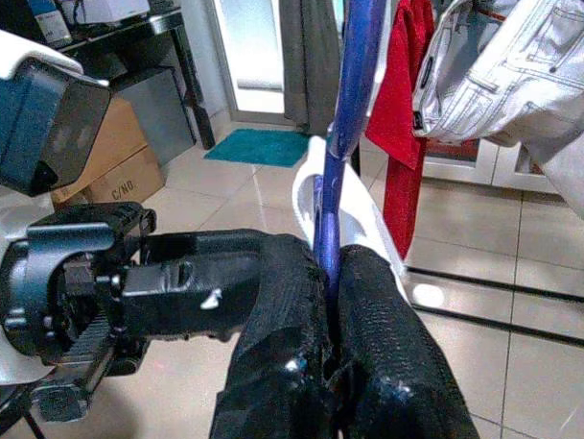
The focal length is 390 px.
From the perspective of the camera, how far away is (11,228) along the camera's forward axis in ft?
0.439

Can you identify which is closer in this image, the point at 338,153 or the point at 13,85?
the point at 338,153

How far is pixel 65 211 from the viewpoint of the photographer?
0.455 feet

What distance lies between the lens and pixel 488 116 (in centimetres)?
64.9

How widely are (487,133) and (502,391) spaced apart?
0.578m

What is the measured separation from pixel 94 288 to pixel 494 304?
42.72 inches

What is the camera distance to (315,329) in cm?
6.2

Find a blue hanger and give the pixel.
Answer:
(355,78)

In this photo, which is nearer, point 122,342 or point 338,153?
point 338,153

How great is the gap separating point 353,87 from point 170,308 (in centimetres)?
9.6

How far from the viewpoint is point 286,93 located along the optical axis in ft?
5.324

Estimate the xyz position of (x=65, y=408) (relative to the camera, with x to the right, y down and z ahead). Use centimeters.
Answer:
(-6.8, 5.7, 11.7)

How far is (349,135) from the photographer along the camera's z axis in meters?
0.075

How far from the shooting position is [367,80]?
71 millimetres

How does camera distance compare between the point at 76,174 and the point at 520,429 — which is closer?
the point at 76,174

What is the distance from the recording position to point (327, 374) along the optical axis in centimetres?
6.1

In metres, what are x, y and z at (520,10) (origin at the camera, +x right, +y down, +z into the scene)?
(0.354, -0.325, 0.596)

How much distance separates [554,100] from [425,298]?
1.998 feet
